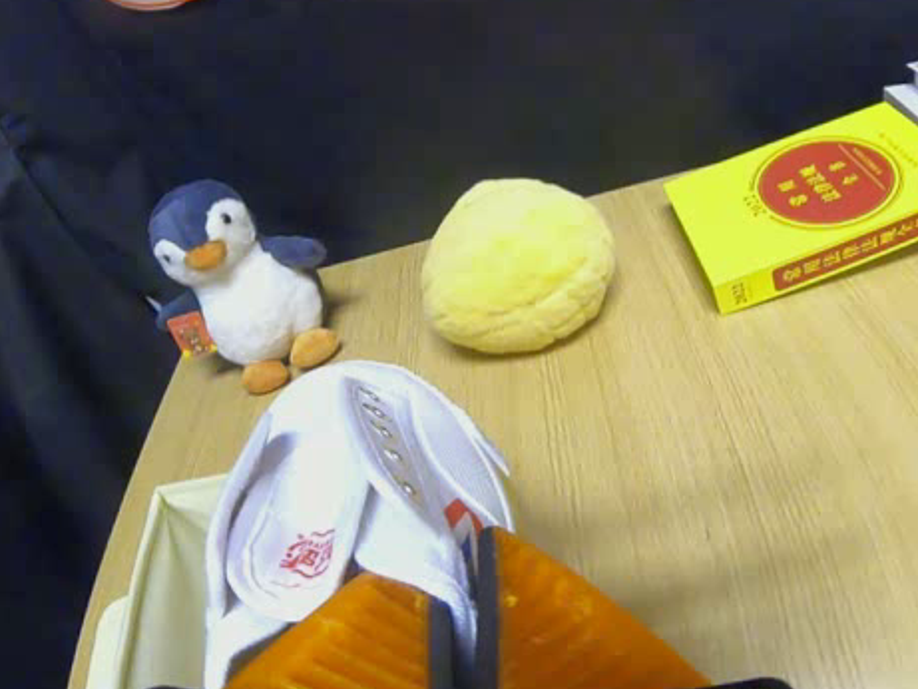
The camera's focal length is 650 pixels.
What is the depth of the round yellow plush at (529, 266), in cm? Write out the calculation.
Real size ≈ 15.0 cm
Edge pixels: (425, 266), (612, 266)
Apparent size = 612 - 425 = 187 px
Depth = focal length × real size / apparent size = 650 × 15.0 / 187 = 52.1 cm
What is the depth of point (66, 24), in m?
0.673
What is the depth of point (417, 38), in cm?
68.0
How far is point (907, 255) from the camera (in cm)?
48.3
